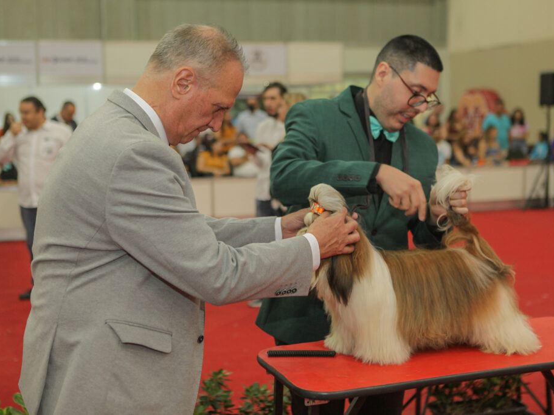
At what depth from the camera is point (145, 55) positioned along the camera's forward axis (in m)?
11.4

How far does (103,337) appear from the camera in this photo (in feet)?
4.82

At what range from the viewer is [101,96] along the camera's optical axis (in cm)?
1176

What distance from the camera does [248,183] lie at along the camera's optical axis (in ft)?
31.7

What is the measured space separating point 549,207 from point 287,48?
553cm

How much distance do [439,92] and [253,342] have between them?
15558 mm

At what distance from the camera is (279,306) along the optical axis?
7.64ft

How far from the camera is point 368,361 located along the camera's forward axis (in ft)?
6.76

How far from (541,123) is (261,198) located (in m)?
12.3

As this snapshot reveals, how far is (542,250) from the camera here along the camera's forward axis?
7658 millimetres

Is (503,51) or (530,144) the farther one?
(503,51)

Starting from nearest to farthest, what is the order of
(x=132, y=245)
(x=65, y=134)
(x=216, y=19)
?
1. (x=132, y=245)
2. (x=65, y=134)
3. (x=216, y=19)

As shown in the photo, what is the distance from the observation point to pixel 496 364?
205 centimetres

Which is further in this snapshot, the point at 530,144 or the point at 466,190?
the point at 530,144

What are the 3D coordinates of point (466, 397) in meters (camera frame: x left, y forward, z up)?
(-0.97, 3.20, -0.98)

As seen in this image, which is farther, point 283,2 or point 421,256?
point 283,2

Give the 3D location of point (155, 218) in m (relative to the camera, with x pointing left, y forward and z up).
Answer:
(0.28, 1.42, -0.02)

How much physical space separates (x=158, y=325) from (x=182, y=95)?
1.88 feet

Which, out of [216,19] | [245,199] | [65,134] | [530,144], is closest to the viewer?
[65,134]

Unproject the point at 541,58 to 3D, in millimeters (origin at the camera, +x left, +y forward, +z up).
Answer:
(-6756, 15892, 3821)

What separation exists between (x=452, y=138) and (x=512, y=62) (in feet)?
21.7

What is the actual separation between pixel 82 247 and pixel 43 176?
16.1ft

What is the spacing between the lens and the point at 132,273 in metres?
1.50
